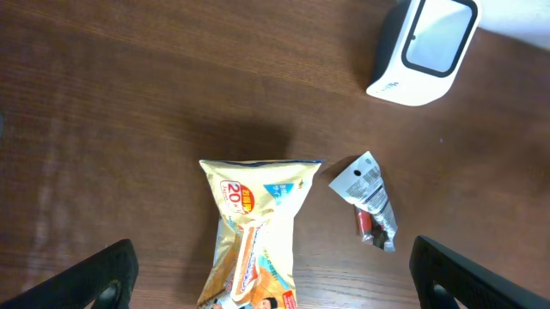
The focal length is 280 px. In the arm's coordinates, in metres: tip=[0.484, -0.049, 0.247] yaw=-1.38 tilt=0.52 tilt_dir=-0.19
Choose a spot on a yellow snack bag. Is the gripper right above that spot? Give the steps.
Yellow snack bag: pixel (260, 188)
Where the gripper would land: (236, 193)
Offset right in the picture: about 0.025 m
Offset up in the picture: about 0.004 m
Picture right, in the arm's axes = (cos(yaw), sin(yaw)) = (cos(-1.38), sin(-1.38)) = (0.190, -0.982)
Picture up, in the arm's axes = (-sin(yaw), cos(yaw)) = (0.982, 0.190)
Move = offset right * picture right + offset up * picture up = 0.025 * (0.190, -0.982) + 0.004 * (0.982, 0.190) = (0.009, -0.024) m
Target = tip + move = (0.484, -0.049) + (0.009, -0.024) = (0.493, -0.073) m
Distance to move = sqrt(0.009^2 + (-0.024)^2) = 0.026 m
Lined up (within 0.02 m)? 0.026 >= 0.02, so no
